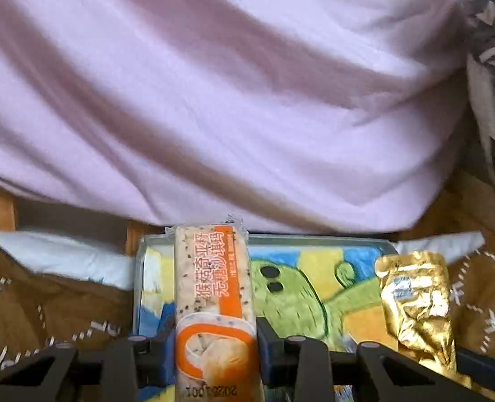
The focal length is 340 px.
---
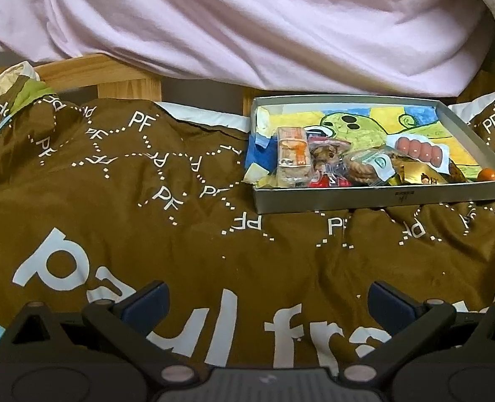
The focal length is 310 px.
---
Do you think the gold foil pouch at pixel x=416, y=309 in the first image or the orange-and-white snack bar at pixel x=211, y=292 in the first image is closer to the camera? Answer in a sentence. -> Measured from the camera, the closer of the gold foil pouch at pixel x=416, y=309 in the first image and the orange-and-white snack bar at pixel x=211, y=292 in the first image is the orange-and-white snack bar.
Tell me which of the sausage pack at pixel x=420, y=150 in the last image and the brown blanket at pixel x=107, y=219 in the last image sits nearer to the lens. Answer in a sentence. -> Out of the sausage pack at pixel x=420, y=150 in the last image and the brown blanket at pixel x=107, y=219 in the last image, closest to the camera is the brown blanket.
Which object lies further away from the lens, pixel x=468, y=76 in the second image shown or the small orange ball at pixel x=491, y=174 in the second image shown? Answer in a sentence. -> As for pixel x=468, y=76 in the second image shown and the small orange ball at pixel x=491, y=174 in the second image shown, the farther away is pixel x=468, y=76 in the second image shown.
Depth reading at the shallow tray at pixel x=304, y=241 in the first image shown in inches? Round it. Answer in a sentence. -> Relative to the camera, the shallow tray at pixel x=304, y=241 in the first image shown sits at a depth of 17 inches.
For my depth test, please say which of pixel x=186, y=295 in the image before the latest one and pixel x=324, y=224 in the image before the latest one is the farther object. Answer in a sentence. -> Of pixel x=186, y=295 in the image before the latest one and pixel x=324, y=224 in the image before the latest one, the one sitting further away is pixel x=324, y=224 in the image before the latest one.
